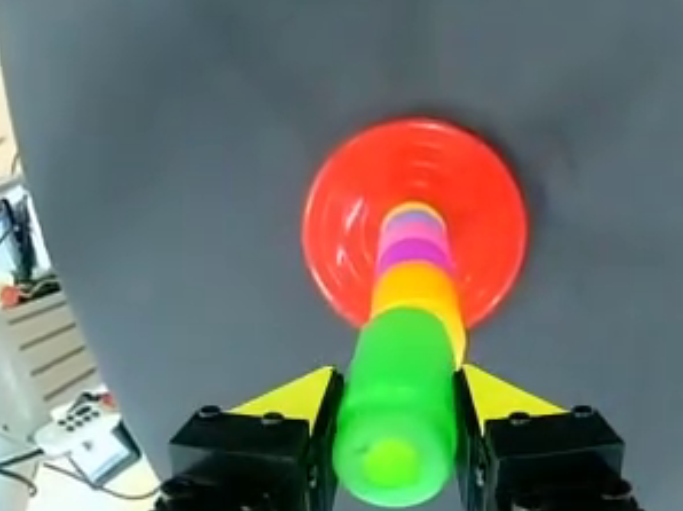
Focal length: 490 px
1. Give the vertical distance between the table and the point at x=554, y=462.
Roughly 30.1 centimetres
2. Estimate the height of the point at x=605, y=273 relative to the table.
Roughly 0.0 centimetres
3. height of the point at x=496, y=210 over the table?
Roughly 1.9 centimetres
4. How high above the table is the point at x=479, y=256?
Roughly 1.9 centimetres
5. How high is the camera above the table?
Roughly 37.3 centimetres
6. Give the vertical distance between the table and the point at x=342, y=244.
Roughly 2.1 centimetres
